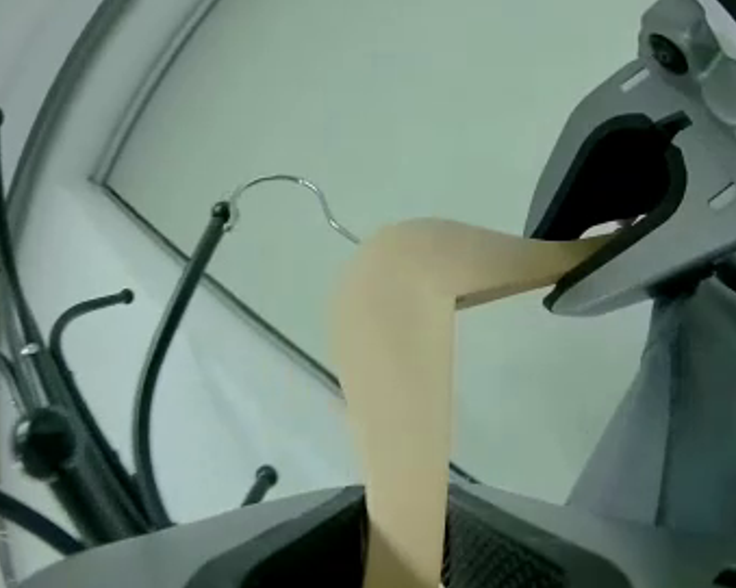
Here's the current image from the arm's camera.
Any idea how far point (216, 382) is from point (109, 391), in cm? 32.5
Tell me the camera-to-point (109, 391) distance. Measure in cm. 56.0
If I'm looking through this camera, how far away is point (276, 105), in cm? 71.1
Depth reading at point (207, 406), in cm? 45.6
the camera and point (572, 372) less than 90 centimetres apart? Yes.
